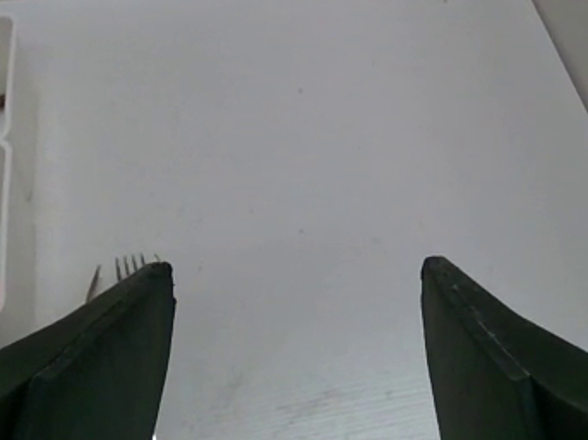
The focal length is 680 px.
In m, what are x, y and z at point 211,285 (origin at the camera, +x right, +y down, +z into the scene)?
(-0.063, 0.050, 0.529)

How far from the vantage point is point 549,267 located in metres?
0.537

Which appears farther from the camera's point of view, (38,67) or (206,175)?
(38,67)

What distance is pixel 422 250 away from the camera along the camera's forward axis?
1.786 ft

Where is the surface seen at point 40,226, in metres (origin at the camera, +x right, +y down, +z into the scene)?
(-0.205, 0.005, 0.556)

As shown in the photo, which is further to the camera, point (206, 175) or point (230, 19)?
point (230, 19)

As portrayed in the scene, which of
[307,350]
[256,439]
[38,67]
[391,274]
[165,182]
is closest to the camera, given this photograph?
[256,439]

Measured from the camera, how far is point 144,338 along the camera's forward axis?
0.412ft

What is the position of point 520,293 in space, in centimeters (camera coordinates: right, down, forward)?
(17.7, 5.7, 52.5)

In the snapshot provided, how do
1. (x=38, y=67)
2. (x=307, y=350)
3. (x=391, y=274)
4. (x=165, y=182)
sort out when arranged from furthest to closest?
1. (x=38, y=67)
2. (x=165, y=182)
3. (x=391, y=274)
4. (x=307, y=350)

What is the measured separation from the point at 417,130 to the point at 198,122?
19.9 centimetres

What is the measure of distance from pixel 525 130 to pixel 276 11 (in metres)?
0.279

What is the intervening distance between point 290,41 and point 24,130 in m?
0.265

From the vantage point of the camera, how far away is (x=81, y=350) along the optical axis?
96 millimetres

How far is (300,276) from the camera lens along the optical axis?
53.2 cm

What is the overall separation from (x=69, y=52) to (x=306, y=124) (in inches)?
9.77

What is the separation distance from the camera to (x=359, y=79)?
2.106 ft

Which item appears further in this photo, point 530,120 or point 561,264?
point 530,120

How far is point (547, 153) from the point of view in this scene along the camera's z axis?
596 millimetres

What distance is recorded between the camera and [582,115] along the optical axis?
0.620 metres

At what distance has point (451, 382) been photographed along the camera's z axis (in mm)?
114

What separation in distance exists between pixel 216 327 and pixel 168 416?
0.235ft

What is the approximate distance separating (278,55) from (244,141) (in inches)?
4.35
